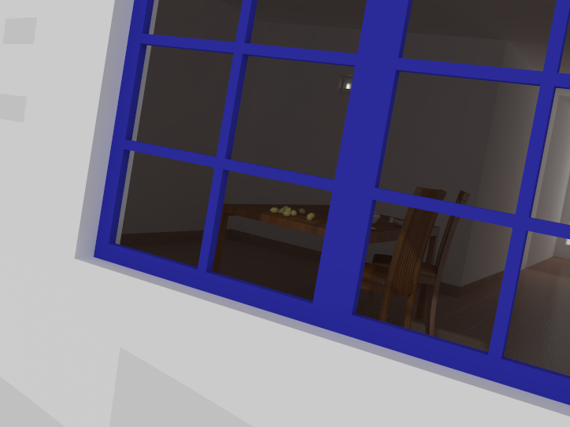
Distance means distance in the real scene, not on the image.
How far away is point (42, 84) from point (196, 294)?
2.90 feet

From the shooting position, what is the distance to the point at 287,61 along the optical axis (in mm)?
7707

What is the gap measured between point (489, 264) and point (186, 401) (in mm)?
6381

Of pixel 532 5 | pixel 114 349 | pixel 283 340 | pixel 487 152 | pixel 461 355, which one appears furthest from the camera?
pixel 487 152

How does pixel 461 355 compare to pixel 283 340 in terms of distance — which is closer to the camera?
pixel 461 355

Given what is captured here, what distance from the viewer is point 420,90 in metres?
6.99

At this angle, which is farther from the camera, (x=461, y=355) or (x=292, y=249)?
(x=292, y=249)

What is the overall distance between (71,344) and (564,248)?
467 inches

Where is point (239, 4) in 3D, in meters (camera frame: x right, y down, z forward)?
(-0.46, -2.14, 7.03)

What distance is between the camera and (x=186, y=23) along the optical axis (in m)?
6.62

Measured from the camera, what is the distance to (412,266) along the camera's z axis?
429 centimetres

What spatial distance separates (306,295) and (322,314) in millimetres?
3821

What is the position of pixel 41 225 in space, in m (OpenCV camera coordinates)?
(-0.79, 0.04, 2.25)

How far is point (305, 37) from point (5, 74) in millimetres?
5591

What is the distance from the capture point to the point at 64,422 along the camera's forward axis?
2.20 metres

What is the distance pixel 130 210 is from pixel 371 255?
2505mm

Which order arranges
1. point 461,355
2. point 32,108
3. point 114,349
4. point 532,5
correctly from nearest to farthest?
point 461,355
point 114,349
point 32,108
point 532,5

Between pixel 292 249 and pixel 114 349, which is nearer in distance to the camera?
pixel 114 349

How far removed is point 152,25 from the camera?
2.27 meters

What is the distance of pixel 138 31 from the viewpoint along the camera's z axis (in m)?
2.16

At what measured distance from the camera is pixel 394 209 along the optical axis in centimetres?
714

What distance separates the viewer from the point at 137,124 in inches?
91.0

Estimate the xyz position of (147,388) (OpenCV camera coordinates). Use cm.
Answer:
(-40, 51, 205)
